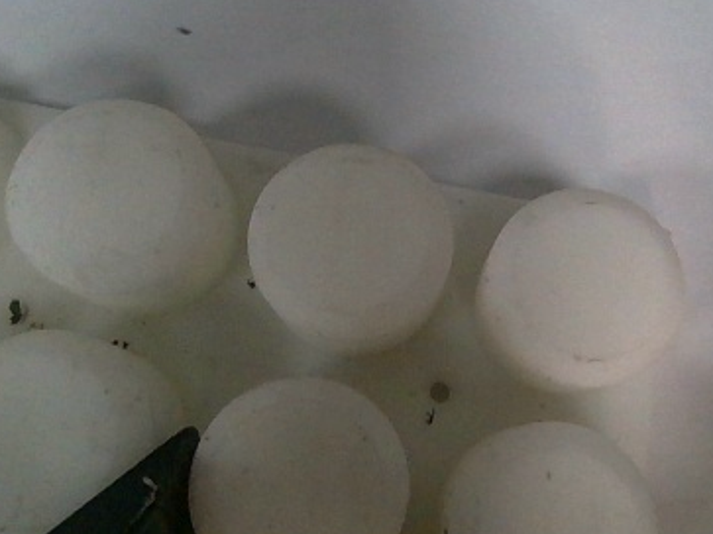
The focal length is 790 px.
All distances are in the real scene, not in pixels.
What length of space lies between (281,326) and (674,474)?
2.50 inches

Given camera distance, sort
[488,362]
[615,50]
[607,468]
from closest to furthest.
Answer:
[607,468]
[488,362]
[615,50]

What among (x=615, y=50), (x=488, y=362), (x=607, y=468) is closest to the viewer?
(x=607, y=468)

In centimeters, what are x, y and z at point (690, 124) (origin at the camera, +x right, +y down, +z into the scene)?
(5.6, -2.4, 12.7)

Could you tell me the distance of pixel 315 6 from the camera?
0.451 feet

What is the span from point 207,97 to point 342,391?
6.5cm

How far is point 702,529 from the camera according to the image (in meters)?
0.113

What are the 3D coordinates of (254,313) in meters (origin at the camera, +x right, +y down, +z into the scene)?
(-0.014, 0.007, 0.113)

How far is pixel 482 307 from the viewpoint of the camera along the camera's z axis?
99 millimetres

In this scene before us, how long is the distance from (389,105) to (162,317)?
0.051 meters

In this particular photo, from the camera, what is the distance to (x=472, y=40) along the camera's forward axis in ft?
0.439

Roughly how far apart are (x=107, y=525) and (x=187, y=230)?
3.7 cm

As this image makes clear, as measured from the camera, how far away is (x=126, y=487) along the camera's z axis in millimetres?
89

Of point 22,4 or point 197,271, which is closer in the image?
point 197,271

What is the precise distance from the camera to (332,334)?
0.321 feet

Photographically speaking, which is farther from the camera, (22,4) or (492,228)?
(22,4)

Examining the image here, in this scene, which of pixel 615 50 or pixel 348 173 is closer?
pixel 348 173

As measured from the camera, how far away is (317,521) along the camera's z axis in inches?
3.52

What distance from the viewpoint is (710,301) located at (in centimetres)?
12.0

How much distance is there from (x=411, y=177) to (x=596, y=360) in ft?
0.105

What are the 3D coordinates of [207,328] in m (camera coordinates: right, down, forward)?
(-0.021, 0.009, 0.113)

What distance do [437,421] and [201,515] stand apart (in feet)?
0.111

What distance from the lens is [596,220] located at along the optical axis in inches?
3.68
